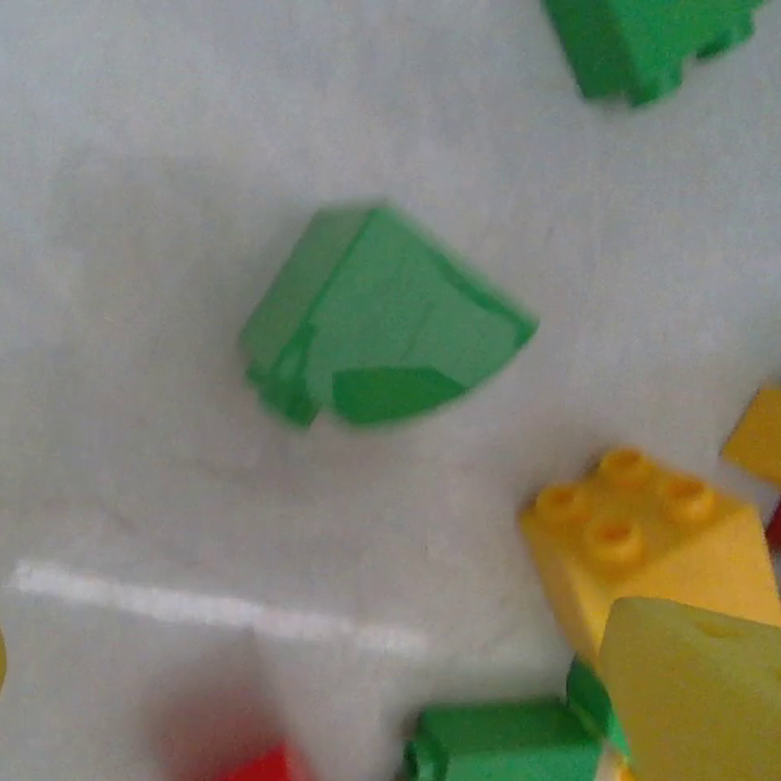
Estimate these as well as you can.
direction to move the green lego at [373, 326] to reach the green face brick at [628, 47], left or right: right
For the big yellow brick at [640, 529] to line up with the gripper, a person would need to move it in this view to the left.
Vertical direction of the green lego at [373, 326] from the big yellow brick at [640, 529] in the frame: up
